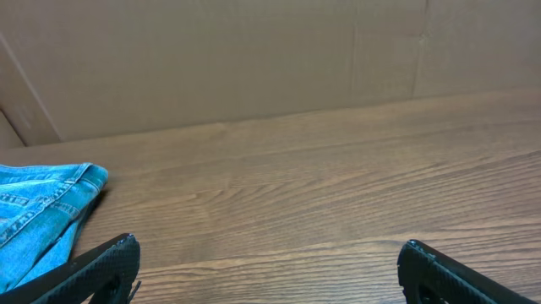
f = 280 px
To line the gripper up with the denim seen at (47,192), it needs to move 11.1 in left.
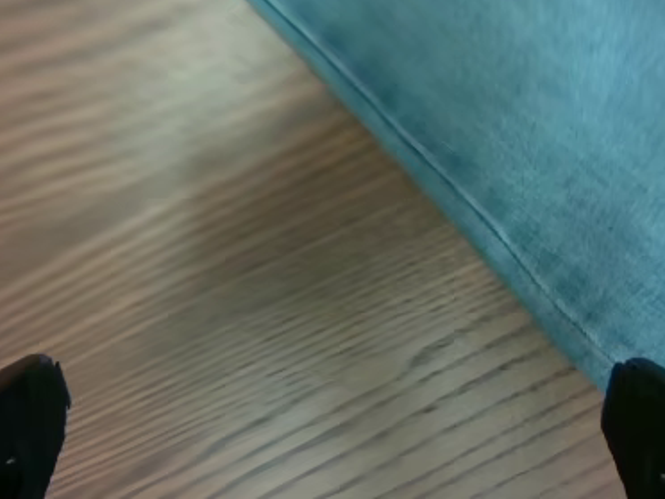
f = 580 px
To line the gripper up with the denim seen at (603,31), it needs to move 3.3 in right.
